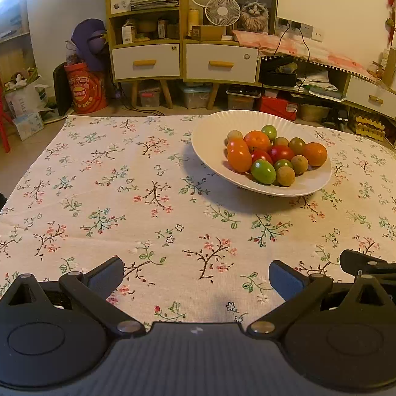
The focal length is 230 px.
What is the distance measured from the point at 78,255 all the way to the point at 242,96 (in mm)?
1166

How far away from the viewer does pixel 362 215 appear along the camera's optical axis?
269 millimetres

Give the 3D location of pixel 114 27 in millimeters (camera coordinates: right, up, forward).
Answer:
(-435, 916, 893)

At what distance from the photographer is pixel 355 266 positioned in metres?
0.14

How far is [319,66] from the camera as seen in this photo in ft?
3.28

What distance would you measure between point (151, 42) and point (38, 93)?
0.87m

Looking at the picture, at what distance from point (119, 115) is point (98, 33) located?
0.53 meters

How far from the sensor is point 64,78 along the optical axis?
107.6 centimetres

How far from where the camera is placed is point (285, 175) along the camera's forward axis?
0.27 metres

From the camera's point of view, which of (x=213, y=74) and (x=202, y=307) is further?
(x=213, y=74)

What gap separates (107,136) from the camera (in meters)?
0.40

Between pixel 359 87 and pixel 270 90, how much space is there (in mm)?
561

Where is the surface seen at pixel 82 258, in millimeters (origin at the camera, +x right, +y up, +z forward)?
(-129, -67, 224)

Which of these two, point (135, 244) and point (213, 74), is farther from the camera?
point (213, 74)

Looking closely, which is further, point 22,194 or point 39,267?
point 22,194

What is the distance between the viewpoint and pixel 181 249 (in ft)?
0.79

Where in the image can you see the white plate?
(212, 143)

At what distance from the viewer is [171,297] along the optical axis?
201mm
